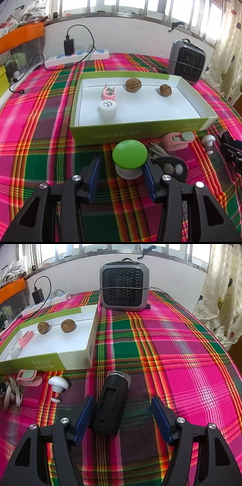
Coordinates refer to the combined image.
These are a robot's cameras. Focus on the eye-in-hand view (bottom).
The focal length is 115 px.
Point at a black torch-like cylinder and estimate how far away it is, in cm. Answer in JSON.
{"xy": [112, 404], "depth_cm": 10.4}
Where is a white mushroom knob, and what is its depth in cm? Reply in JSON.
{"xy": [58, 384], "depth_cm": 11.4}
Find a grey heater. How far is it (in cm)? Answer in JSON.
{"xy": [124, 286], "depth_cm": 20.8}
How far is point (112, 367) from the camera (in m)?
0.15
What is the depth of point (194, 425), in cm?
6.9
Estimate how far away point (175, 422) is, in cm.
7.1
